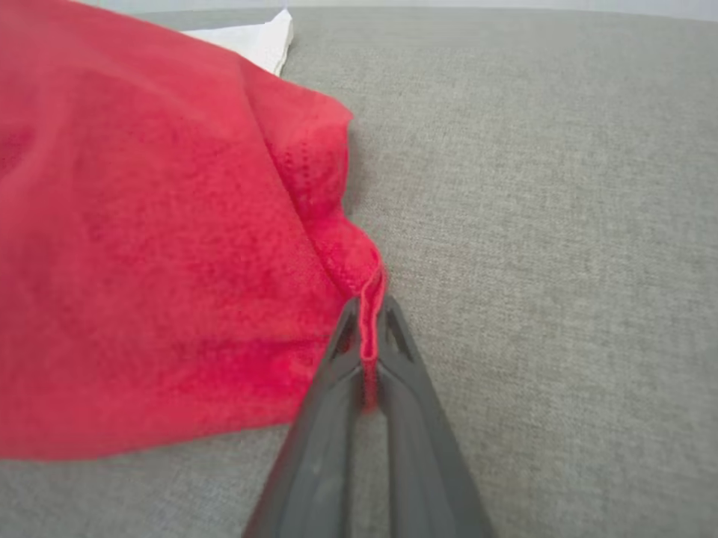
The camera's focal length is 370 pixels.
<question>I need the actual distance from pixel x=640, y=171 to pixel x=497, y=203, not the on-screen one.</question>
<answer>5.6 cm</answer>
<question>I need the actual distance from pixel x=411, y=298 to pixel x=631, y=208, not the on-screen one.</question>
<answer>8.4 cm</answer>
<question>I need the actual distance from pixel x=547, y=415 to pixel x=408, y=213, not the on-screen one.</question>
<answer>8.1 cm</answer>
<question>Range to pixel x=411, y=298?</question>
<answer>11.3 cm</answer>
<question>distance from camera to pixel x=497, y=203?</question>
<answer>13.1 cm</answer>
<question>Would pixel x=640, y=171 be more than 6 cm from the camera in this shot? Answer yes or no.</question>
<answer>Yes</answer>
